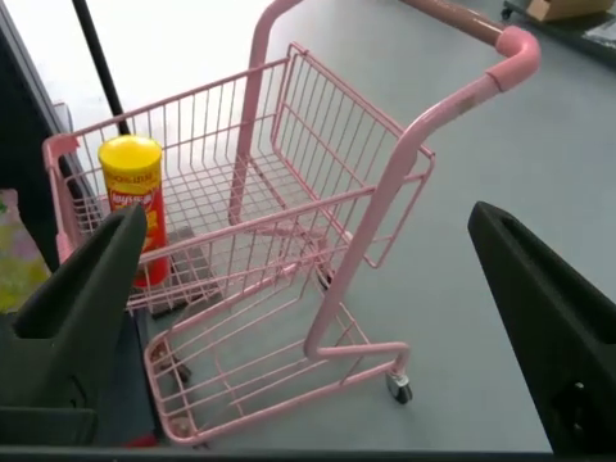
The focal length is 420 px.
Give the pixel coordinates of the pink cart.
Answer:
(379, 167)

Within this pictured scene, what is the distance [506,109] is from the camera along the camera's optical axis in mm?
2159

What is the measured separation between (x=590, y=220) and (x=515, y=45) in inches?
55.90

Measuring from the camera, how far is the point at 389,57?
259.3 cm

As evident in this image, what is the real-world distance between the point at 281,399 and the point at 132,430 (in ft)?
1.197

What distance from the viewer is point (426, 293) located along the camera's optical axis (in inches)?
54.23

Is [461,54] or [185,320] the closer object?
[185,320]

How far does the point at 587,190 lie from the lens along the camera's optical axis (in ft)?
5.861

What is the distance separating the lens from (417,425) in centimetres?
110.3

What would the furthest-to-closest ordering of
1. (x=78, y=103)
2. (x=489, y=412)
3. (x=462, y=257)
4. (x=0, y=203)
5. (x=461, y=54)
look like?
(x=461, y=54) > (x=78, y=103) > (x=462, y=257) > (x=489, y=412) > (x=0, y=203)

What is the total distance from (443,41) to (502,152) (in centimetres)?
119.3

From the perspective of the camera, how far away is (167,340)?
1.052 m

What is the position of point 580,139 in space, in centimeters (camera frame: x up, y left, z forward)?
(41.3, -121.9, 202.8)

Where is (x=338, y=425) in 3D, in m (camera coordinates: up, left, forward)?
(-0.495, -0.072, 1.087)

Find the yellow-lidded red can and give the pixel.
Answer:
(154,221)

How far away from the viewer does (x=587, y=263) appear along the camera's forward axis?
1536mm

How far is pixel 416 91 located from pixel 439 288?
134.6 cm

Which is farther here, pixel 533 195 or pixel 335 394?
pixel 533 195

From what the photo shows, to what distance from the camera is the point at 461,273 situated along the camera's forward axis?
4.712ft
